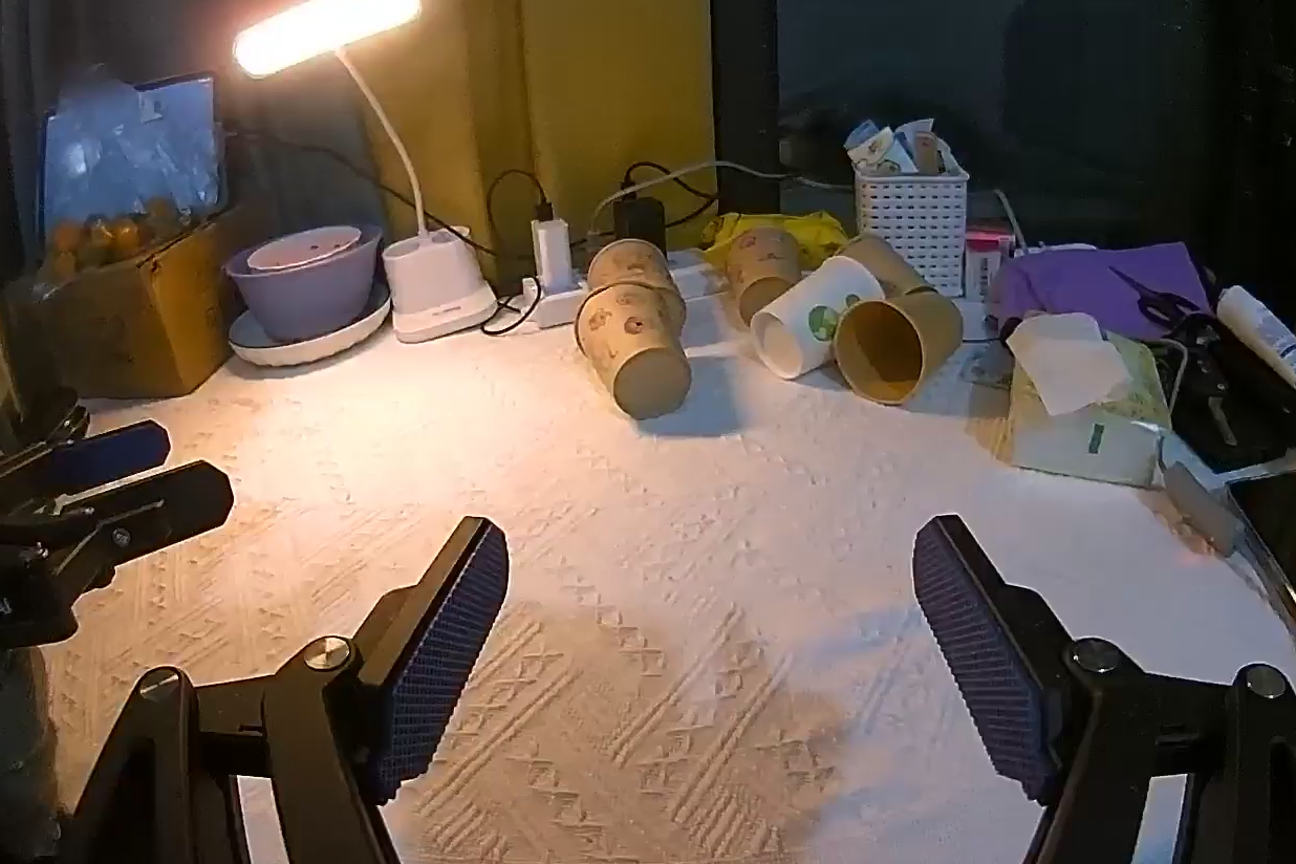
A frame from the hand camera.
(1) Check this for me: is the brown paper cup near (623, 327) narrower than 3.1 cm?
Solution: no
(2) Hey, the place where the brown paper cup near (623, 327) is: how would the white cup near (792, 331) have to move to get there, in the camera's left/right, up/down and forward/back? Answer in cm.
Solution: 11.1 cm left; 0.2 cm up; 1.3 cm back
